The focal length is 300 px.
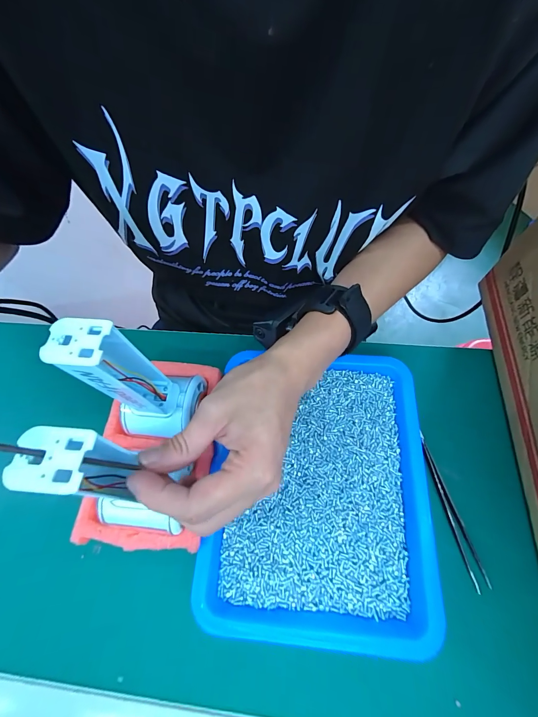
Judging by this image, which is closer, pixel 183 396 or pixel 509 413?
pixel 183 396

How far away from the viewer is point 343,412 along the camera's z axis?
10.83 inches

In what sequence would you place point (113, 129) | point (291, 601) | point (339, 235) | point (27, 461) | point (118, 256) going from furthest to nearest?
point (118, 256)
point (339, 235)
point (291, 601)
point (113, 129)
point (27, 461)

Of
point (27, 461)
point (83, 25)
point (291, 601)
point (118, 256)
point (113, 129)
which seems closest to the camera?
point (27, 461)

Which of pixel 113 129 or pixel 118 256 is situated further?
pixel 118 256

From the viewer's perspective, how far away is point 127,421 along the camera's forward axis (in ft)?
0.775

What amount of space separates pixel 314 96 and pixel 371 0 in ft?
0.141

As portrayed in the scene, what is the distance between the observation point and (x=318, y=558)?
23.6 centimetres

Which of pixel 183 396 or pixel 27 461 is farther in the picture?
pixel 183 396

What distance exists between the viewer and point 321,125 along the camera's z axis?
0.183 meters

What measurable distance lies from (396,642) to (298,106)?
0.350 meters

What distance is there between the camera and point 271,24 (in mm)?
143

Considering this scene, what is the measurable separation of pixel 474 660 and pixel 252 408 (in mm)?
243

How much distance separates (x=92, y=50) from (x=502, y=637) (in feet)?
1.475

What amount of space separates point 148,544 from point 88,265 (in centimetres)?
59.1

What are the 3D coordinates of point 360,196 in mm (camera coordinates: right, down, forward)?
(68, -121, 224)

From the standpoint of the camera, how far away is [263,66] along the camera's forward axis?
0.525 ft

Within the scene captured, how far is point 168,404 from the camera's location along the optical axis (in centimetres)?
23.1

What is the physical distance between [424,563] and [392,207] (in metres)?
0.262

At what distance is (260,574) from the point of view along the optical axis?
22.9 centimetres

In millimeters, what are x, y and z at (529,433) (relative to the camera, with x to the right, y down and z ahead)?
(216, 62, 248)

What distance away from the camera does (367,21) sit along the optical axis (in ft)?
0.459

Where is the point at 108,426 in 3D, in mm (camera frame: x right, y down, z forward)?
(-136, 58, 253)
